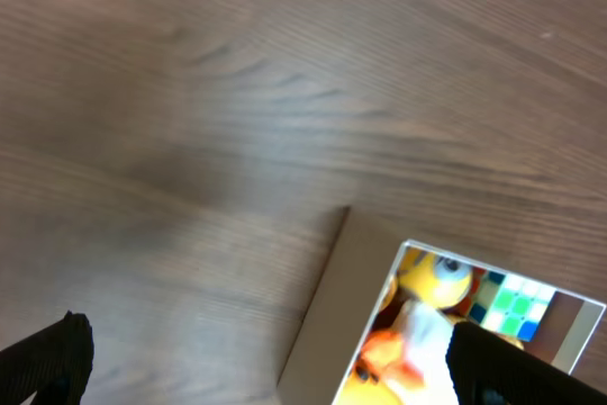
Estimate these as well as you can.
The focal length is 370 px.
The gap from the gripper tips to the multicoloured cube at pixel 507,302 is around 0.297 m.
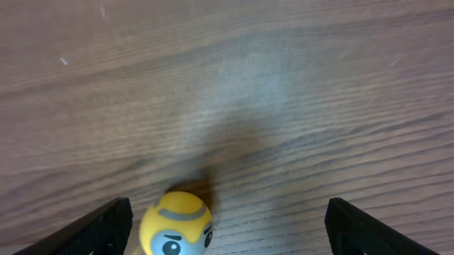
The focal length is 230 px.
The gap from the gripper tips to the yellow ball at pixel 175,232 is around 0.087 m.
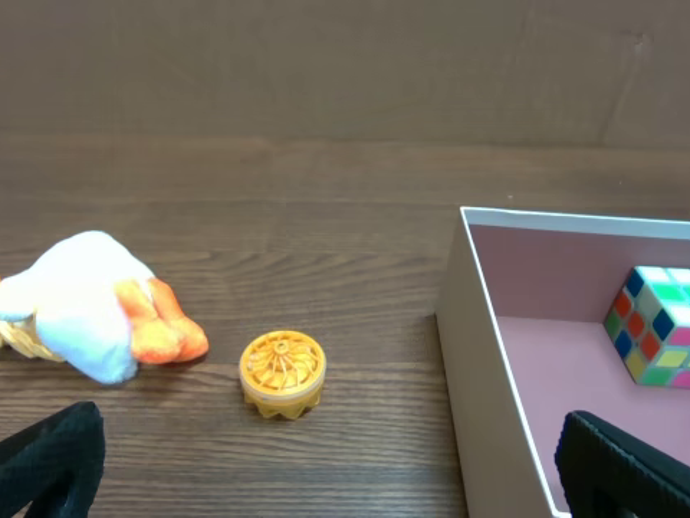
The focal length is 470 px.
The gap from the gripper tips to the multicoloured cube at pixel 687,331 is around 0.275 m.
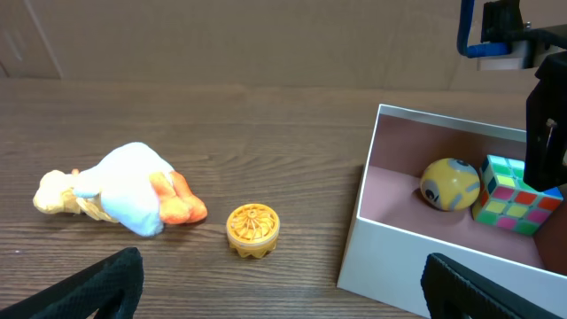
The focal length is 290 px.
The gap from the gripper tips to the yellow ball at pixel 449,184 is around 0.270 m.
